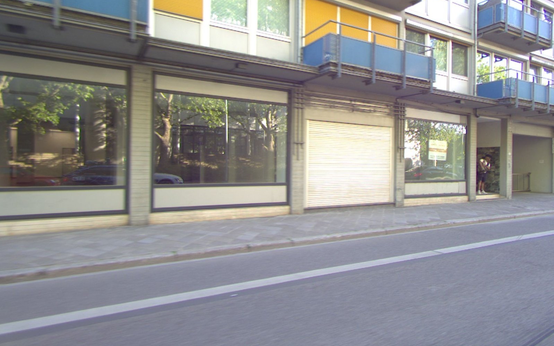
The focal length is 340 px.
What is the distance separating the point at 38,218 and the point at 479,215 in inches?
431

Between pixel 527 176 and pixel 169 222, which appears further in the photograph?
pixel 527 176

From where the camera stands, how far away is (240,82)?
28.6ft

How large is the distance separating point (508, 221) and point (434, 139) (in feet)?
13.2

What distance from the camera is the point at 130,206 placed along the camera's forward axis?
7.65 m

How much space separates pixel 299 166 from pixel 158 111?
24.9ft

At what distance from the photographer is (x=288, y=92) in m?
9.43

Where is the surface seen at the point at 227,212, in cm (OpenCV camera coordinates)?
(-123, 95, 876)

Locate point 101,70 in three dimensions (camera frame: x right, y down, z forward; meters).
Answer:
(-3.72, -2.11, 7.42)

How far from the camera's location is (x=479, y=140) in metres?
15.2

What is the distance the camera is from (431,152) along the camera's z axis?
12.3m

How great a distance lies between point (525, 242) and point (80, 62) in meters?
9.76

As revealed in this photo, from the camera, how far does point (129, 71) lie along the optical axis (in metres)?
7.52

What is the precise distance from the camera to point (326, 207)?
397 inches

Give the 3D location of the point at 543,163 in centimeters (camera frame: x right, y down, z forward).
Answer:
(1427, -49, 1749)

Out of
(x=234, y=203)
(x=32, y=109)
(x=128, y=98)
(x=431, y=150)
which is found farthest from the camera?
(x=32, y=109)

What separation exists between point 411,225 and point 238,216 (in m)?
4.36

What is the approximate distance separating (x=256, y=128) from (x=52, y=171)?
18742mm

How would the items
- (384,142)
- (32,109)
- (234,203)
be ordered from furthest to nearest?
(32,109) → (384,142) → (234,203)

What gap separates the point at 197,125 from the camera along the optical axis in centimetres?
1837

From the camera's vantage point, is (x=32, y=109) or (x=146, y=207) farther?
(x=32, y=109)

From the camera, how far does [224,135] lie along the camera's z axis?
14293 millimetres

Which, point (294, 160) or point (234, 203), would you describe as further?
point (294, 160)
